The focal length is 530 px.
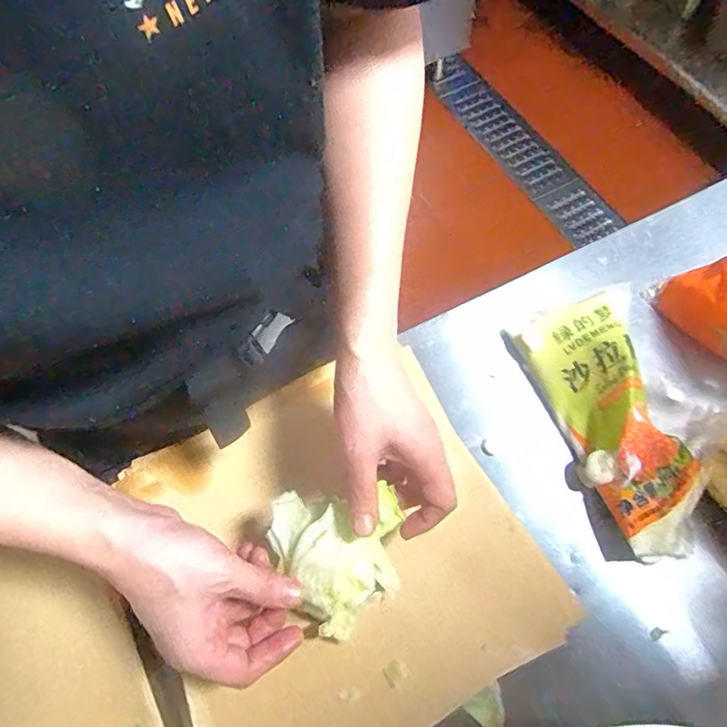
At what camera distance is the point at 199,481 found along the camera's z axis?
1.650 ft

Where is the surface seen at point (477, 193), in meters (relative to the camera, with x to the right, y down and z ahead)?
(0.403, -0.600, 1.852)

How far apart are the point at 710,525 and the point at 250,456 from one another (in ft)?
1.42

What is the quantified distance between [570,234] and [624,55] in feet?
2.42

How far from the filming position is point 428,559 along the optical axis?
0.47 metres

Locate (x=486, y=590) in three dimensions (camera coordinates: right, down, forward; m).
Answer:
(0.105, 0.195, 0.452)

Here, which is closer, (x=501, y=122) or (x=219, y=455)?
(x=219, y=455)

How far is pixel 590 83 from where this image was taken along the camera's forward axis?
1.82 metres

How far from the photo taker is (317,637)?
1.450 feet

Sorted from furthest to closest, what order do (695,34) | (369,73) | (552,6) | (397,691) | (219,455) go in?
1. (552,6)
2. (695,34)
3. (219,455)
4. (397,691)
5. (369,73)

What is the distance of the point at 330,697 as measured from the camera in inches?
16.64

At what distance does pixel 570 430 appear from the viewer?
50.9 cm

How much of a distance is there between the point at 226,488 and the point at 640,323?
1.539ft

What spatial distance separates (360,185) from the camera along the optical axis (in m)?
0.38

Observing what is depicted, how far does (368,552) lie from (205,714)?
0.18 m

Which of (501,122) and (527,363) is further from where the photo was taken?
(501,122)

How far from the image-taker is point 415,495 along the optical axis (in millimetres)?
430

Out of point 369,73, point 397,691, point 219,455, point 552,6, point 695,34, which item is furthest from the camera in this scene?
point 552,6

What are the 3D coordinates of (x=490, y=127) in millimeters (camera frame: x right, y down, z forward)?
(465, -861, 1922)

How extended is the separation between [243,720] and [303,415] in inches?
10.17

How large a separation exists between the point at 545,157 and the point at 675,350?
4.608 feet

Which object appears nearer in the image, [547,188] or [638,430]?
[638,430]

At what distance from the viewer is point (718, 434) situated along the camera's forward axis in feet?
1.63
